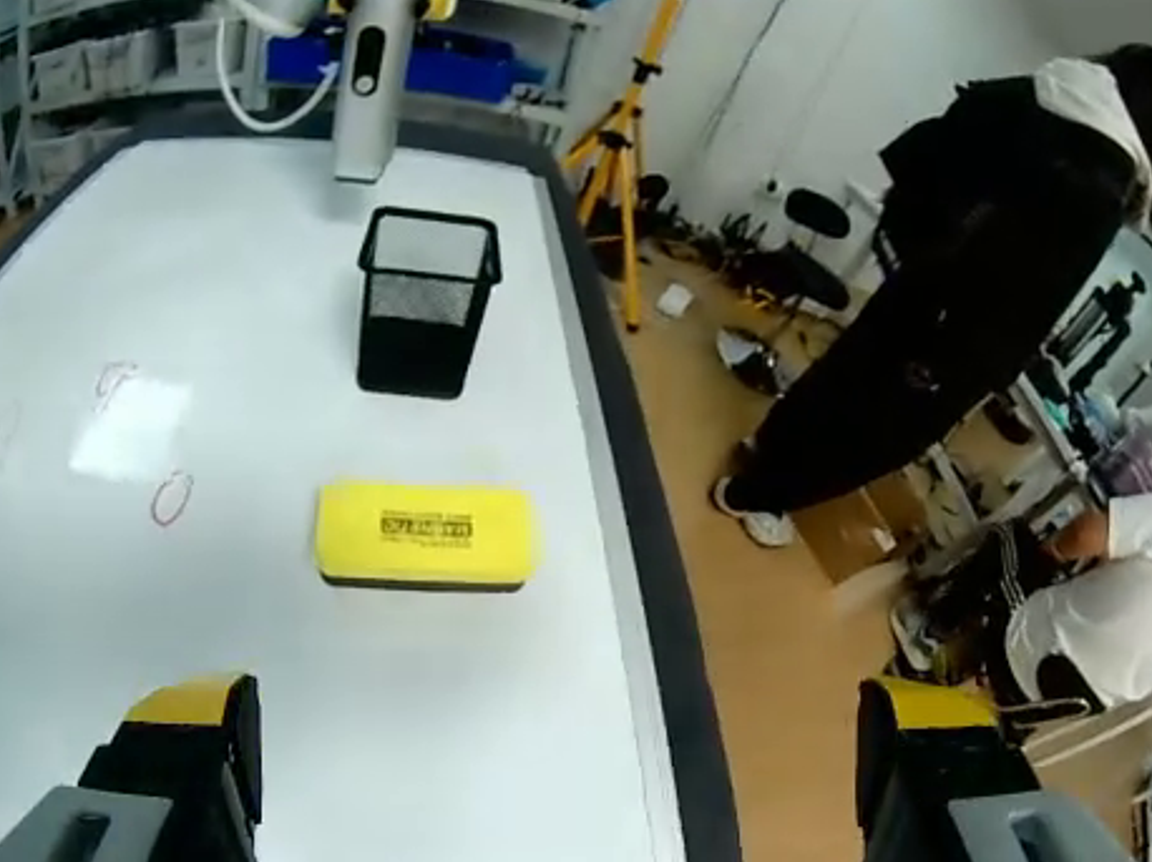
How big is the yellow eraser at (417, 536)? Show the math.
Real size: about 10.8 cm
Endpoints: (317, 532), (531, 541)
Size in the image = sqrt((531 - 317)^2 + (541 - 532)^2) = 214 px
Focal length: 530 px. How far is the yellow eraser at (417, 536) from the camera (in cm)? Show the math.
Depth = focal length * real size / size in the image = 530 * 10.8 / 214 = 26.7 cm
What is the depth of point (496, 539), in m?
0.27
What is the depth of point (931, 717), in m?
0.07
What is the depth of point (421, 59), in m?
1.33
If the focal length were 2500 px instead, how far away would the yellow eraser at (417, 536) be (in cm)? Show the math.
Depth = focal length * real size / size in the image = 2500 * 10.8 / 214 = 126.2 cm
